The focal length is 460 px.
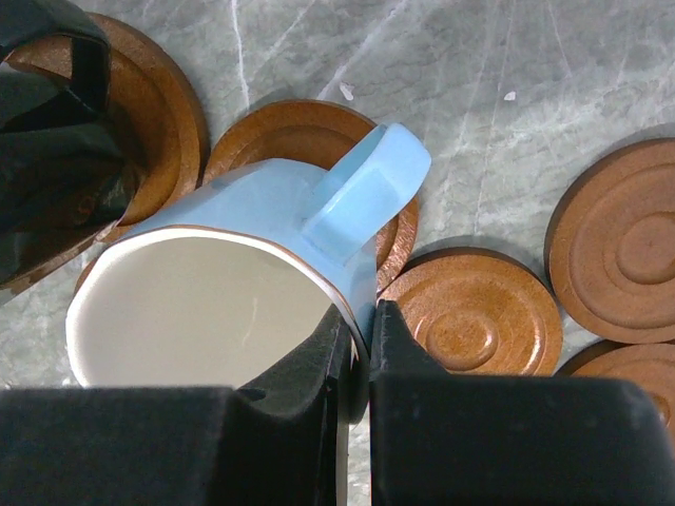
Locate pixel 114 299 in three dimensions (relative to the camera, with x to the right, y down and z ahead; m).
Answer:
(-0.062, 0.013, 0.136)

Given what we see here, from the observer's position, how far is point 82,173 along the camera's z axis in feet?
0.58

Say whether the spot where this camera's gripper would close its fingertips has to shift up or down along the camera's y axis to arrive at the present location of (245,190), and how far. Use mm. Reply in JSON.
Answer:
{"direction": "up", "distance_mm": 36}

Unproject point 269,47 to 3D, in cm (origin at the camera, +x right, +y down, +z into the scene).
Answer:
(-3.1, -9.5, 21.5)

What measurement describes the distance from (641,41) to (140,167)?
0.24 meters

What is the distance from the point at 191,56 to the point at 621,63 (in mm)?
199

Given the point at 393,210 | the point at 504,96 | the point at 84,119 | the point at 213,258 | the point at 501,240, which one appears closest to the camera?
the point at 393,210

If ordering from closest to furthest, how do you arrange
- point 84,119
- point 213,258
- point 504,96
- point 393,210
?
1. point 393,210
2. point 213,258
3. point 84,119
4. point 504,96

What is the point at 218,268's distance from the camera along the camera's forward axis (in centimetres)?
16.2

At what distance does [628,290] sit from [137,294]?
228 mm

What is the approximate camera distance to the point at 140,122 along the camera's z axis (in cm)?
22.6

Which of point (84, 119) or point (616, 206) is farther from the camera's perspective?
point (616, 206)

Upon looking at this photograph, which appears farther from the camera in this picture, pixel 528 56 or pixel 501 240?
pixel 501 240

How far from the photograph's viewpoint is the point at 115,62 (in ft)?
0.71

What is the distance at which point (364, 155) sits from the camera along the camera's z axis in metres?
0.12

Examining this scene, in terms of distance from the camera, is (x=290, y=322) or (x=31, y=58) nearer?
(x=290, y=322)

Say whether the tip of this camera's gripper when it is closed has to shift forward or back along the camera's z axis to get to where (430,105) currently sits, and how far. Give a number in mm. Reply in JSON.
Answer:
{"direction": "forward", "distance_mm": 65}

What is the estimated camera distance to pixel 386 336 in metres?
0.10

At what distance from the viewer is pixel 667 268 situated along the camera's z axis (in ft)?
0.72

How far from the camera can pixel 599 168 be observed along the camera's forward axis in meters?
0.20

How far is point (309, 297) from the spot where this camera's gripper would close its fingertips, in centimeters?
2.9

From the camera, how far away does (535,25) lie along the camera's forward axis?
19.4cm

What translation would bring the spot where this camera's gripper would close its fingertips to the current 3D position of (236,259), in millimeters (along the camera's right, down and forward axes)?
(-45, -16, 14)

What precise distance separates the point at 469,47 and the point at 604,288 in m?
0.14

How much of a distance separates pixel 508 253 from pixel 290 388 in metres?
0.19

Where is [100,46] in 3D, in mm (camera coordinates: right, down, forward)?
(-76, -67, 156)

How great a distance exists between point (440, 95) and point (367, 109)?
0.115 feet
